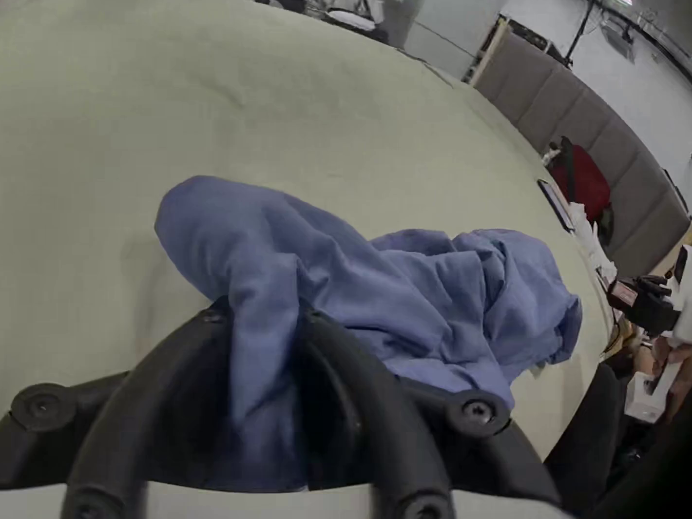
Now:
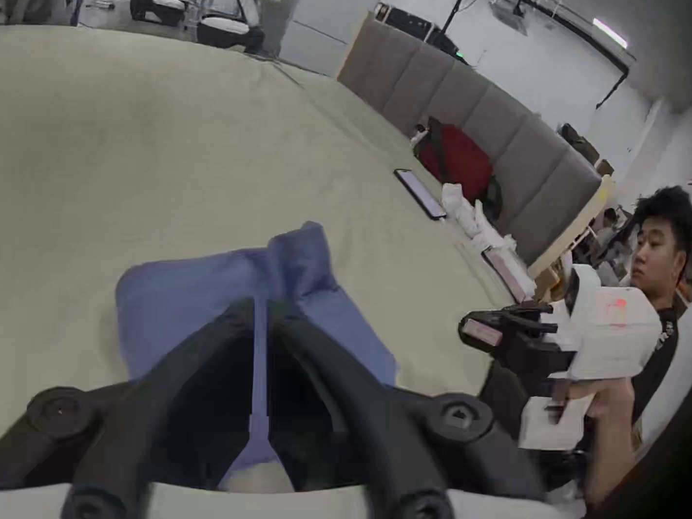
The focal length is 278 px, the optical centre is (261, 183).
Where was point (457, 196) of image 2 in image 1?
[582, 214]
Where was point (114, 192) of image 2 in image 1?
[377, 148]
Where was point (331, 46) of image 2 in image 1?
[453, 53]
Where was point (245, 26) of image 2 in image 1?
[371, 23]
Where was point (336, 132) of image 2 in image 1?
[493, 136]
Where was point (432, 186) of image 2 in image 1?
[563, 202]
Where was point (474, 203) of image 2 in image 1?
[593, 224]
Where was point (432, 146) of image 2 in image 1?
[565, 164]
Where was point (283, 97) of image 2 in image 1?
[448, 97]
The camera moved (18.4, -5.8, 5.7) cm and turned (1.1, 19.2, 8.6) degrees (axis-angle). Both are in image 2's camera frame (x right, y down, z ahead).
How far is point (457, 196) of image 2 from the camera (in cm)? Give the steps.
Match in image 1: (582, 214)
Lens distortion: too large to triangulate
Depth ≈ 62.0 cm
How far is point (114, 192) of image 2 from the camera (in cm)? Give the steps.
Match in image 1: (377, 148)
Lens distortion: too large to triangulate
Depth ≈ 28.1 cm
